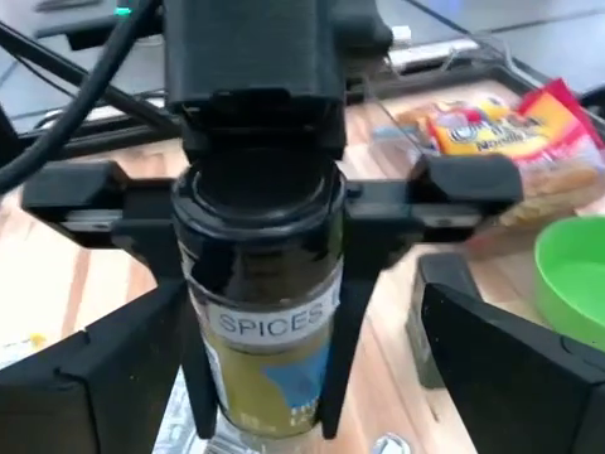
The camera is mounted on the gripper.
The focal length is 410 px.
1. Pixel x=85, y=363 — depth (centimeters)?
roughly 6.1cm
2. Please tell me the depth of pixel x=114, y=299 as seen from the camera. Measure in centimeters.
roughly 37.3cm
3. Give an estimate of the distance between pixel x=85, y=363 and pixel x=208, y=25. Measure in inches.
roughly 3.3in
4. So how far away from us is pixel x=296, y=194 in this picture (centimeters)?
roughly 9.9cm
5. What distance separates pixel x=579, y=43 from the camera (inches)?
roughly 111.9in
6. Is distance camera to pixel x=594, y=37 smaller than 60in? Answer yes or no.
no
